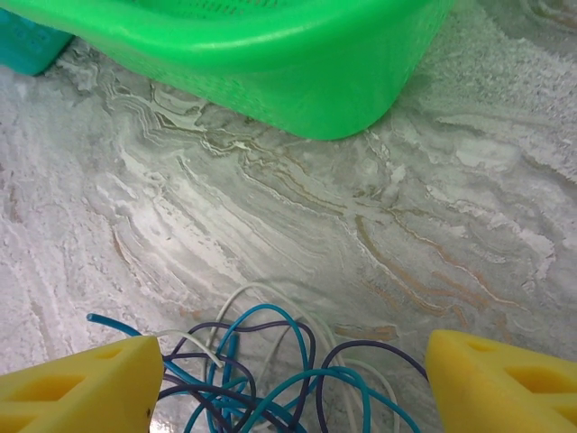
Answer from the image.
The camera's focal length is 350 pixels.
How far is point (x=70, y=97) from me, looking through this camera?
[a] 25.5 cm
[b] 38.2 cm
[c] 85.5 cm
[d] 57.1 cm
a
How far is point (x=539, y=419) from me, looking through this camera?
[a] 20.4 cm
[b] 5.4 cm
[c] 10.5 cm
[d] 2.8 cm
b
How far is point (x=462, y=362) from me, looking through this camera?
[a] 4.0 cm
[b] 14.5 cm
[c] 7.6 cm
c
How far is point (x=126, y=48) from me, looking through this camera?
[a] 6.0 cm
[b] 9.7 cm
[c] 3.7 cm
b
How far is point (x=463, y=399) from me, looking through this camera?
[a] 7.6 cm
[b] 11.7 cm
a
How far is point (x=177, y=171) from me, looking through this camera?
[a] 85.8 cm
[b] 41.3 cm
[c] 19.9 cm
c
